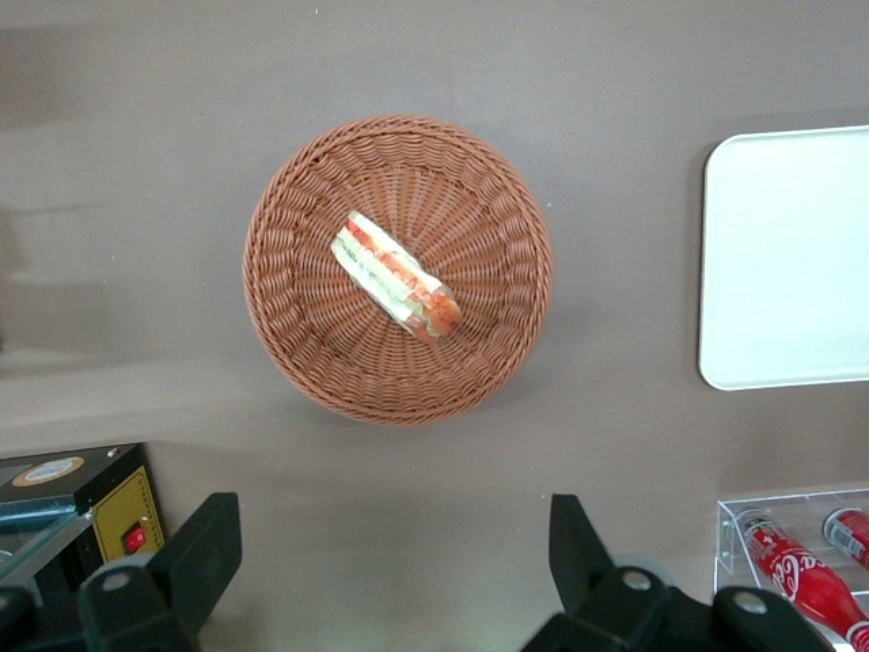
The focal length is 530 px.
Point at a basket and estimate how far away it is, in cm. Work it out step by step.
Location: (293, 306)
Edge pixels: (289, 161), (507, 379)
Size in pixels = sqrt((507 - 289)^2 + (379 - 161)^2) = 308 px
True size: about 28.9 cm
Depth = focal length * true size / size in pixels = 530 * 28.9 / 308 = 49.7 cm
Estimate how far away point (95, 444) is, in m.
0.592
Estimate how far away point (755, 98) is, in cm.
51.6
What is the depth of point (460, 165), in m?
0.499
